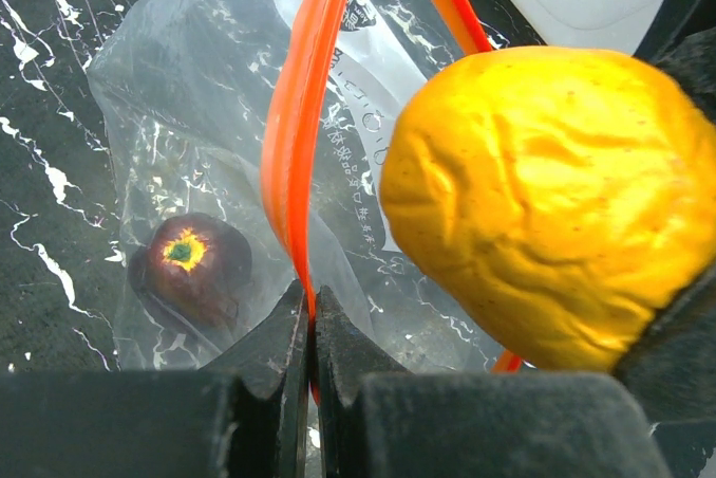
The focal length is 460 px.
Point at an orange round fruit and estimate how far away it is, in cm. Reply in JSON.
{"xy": [570, 196], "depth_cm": 7.3}
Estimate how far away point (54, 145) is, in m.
0.33
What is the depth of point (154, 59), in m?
0.36
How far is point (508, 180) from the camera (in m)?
0.08
